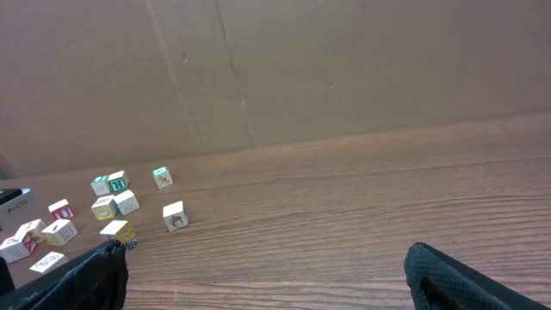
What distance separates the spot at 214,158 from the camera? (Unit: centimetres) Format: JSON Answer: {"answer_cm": 64.3}
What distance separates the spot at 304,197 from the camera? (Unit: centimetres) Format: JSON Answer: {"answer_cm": 43.5}
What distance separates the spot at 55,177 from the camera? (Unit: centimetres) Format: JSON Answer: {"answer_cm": 74.0}
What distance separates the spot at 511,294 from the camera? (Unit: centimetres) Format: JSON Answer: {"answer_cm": 6.3}
